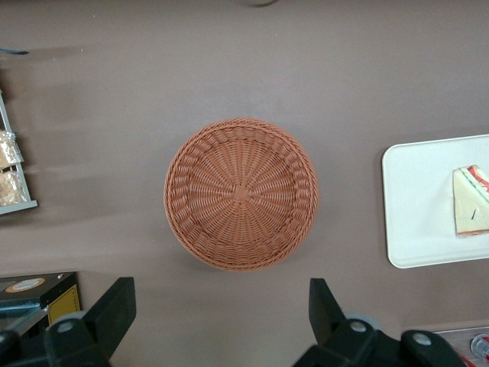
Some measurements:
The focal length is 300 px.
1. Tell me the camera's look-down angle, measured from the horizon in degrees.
85 degrees
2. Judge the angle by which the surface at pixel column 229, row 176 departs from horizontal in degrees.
3 degrees
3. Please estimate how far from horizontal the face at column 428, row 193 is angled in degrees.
0 degrees
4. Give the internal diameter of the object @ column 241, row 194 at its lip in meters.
0.275 m
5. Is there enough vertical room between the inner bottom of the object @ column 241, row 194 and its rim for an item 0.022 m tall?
yes
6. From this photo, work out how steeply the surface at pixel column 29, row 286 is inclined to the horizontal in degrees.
90 degrees
